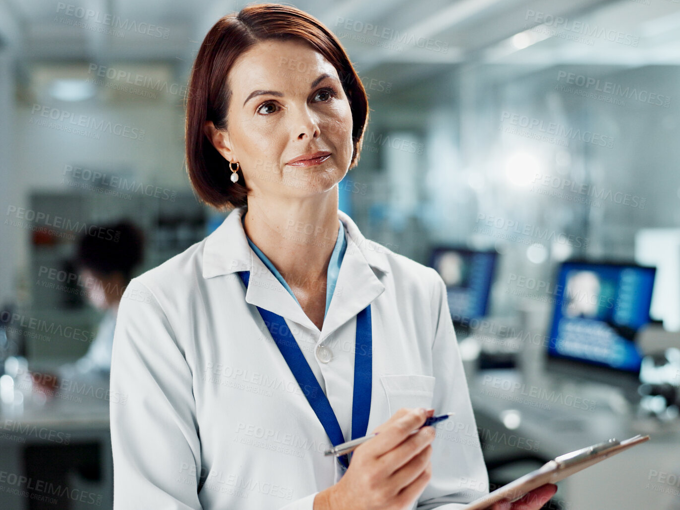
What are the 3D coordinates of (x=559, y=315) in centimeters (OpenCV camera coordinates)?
(103, 29, 328)

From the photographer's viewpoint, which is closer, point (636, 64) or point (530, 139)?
point (636, 64)

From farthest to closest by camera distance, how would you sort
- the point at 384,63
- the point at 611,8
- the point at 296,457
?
the point at 384,63
the point at 611,8
the point at 296,457

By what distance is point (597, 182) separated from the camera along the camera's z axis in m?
4.68

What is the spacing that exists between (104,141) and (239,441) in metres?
7.00

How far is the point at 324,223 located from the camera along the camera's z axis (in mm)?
1258

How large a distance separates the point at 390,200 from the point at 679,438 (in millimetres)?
4277

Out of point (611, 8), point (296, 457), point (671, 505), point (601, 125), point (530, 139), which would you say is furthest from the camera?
point (530, 139)

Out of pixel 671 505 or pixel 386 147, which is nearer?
pixel 671 505

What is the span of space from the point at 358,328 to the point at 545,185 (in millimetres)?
4302

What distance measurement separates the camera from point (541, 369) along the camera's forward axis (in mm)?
3541

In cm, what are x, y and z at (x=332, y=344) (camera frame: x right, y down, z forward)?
(-1, 15, 120)

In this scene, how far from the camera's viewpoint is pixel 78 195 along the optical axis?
6528 millimetres

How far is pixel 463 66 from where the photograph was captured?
6.24 m

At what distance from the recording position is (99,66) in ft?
23.2

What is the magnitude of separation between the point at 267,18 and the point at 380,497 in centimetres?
76

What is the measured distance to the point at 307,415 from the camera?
1126mm

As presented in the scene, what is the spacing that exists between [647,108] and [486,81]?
2.13m

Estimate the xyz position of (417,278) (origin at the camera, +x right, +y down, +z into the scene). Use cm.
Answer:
(15, 4, 135)

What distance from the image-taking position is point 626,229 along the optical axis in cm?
428

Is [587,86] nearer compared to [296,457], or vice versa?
[296,457]

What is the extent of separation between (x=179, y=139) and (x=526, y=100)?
3901mm

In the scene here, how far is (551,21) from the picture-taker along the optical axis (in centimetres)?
436
